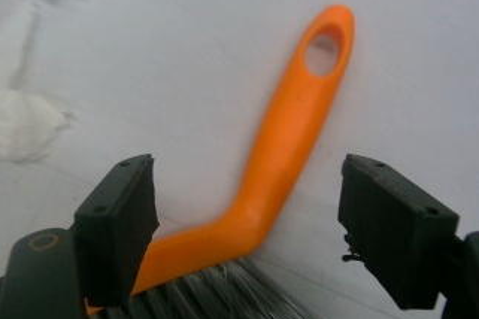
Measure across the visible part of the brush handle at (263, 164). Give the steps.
Actual span ≈ 11.9 cm
Endpoints: (183, 274), (353, 42)
Apparent span = √((353 − 183)² + (274 − 42)²) = 288 px
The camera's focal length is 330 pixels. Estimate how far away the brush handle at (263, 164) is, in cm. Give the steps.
Depth = focal length × actual span ÷ apparent span = 330 × 11.9 ÷ 288 = 13.6 cm
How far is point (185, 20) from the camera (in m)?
0.157
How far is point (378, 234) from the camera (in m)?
0.079
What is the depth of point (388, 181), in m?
0.079
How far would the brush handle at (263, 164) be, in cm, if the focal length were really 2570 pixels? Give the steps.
Depth = focal length × actual span ÷ apparent span = 2570 × 11.9 ÷ 288 = 106.2 cm
